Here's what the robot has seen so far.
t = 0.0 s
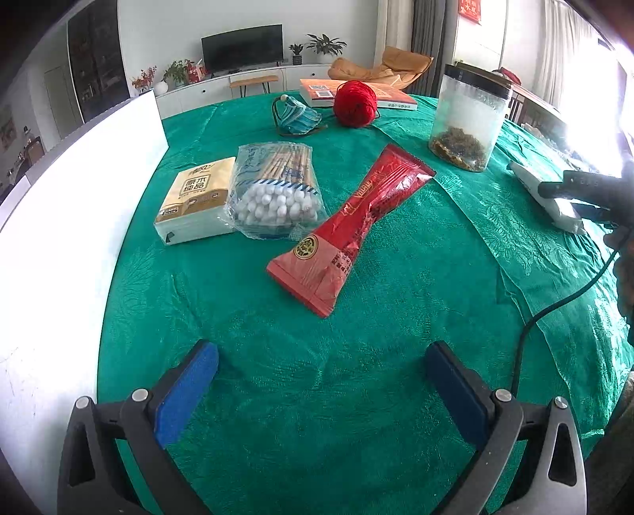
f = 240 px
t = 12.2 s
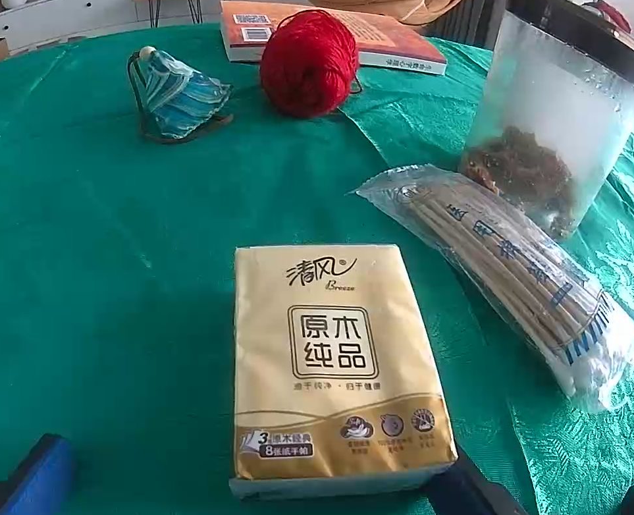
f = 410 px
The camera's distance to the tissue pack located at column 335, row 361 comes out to 10cm.
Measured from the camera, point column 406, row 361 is 10cm away.
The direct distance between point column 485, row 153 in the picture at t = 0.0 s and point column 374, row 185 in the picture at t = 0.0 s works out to 21cm.
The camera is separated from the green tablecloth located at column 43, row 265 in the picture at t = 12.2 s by 14cm.
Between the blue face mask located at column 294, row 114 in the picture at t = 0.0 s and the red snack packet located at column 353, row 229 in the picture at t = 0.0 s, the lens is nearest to the red snack packet.
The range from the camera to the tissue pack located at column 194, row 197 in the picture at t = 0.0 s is 15cm.
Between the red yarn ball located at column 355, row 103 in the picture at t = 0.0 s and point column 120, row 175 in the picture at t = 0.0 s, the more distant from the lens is the red yarn ball located at column 355, row 103 in the picture at t = 0.0 s.
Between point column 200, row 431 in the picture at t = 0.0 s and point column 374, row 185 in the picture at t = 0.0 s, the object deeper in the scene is point column 374, row 185 in the picture at t = 0.0 s.
